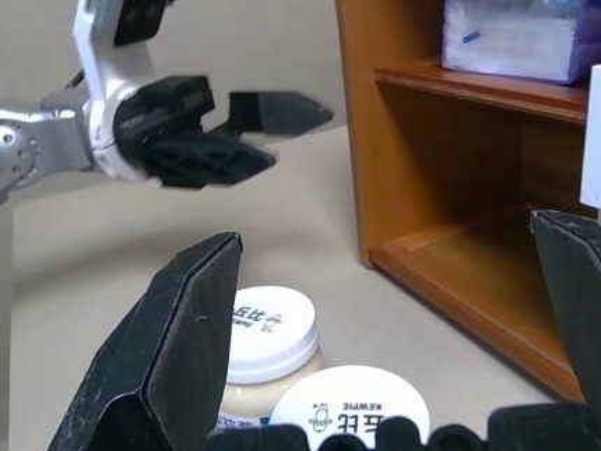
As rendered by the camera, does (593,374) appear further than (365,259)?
No

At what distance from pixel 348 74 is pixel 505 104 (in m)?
0.127

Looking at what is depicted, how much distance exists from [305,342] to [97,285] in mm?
283

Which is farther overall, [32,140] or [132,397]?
[32,140]

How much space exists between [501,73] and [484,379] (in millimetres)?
182

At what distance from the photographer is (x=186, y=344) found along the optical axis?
3.14 inches

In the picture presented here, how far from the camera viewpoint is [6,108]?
351 mm

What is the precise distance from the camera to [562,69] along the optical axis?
11.18 inches

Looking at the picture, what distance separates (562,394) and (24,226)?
0.534m

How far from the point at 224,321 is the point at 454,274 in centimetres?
31.9

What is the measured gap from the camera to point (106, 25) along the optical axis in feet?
0.985

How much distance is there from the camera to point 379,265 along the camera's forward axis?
43.7cm

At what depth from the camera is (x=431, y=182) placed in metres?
0.446

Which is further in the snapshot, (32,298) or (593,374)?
(32,298)

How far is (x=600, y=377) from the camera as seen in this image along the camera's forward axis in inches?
3.11

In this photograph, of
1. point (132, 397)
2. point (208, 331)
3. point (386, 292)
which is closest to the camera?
point (132, 397)

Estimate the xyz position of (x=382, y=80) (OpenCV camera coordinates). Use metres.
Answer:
(0.058, -0.104, 0.382)

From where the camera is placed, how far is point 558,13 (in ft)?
0.913

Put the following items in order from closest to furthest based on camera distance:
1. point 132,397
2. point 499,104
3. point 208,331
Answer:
point 132,397 < point 208,331 < point 499,104

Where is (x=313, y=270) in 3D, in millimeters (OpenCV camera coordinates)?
(12, 37, 464)

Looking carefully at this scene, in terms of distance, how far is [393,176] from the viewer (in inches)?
16.87

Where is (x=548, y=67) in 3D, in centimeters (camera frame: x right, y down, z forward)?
(13.6, -8.7, 28.9)
